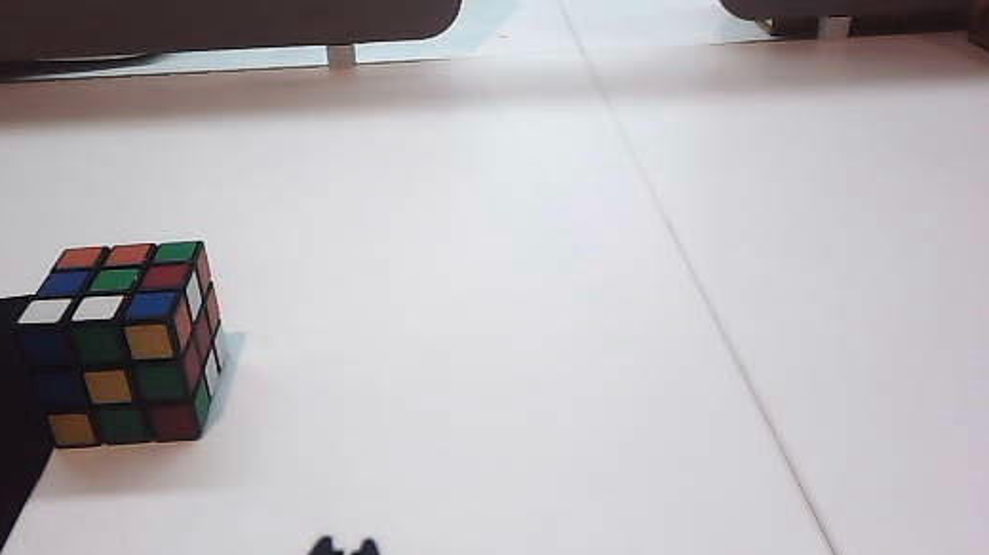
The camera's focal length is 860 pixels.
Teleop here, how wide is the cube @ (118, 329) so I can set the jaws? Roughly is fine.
0.08 m
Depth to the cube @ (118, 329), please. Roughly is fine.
0.31 m
